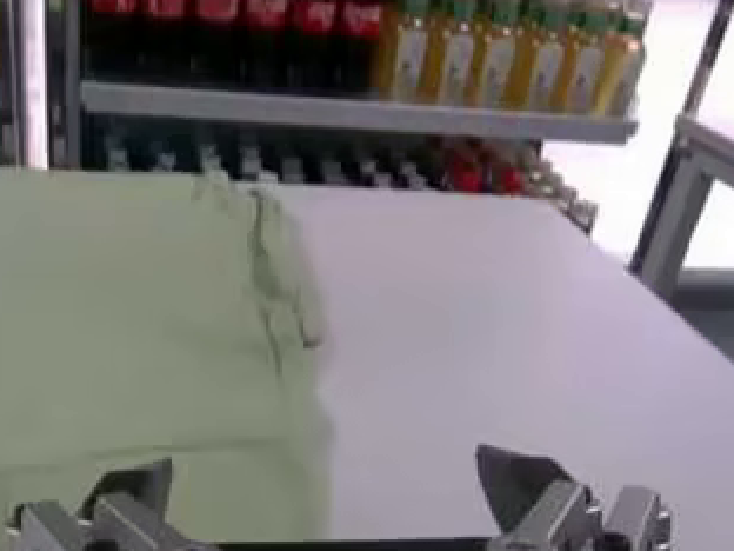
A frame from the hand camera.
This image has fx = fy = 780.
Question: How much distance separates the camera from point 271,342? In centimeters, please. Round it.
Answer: 38cm

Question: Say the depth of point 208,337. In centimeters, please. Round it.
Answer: 38cm

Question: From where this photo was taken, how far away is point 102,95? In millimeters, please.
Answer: 810mm

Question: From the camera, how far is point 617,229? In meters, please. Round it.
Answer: 2.10m

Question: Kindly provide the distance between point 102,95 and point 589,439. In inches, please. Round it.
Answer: 25in

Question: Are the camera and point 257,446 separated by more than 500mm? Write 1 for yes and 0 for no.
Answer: 0

